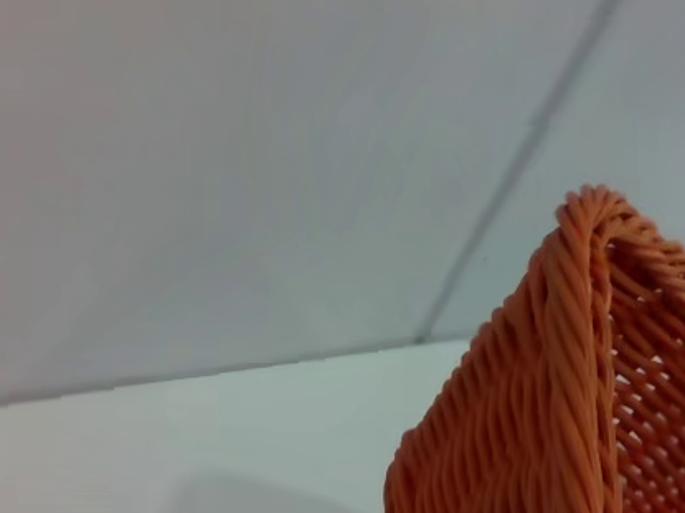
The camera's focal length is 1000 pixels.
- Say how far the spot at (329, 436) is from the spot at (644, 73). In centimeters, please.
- 22.7 cm
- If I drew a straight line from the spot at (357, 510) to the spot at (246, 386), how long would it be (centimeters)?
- 8.8 cm
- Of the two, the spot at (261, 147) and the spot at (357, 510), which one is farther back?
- The spot at (357, 510)
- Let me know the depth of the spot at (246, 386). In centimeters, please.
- 51.0 cm
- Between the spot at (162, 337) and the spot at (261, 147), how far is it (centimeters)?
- 11.6 cm
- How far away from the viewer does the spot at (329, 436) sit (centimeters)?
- 50.2 cm
